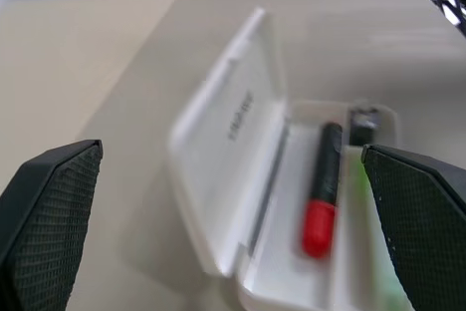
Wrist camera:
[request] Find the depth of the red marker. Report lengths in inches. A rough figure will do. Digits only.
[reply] 9
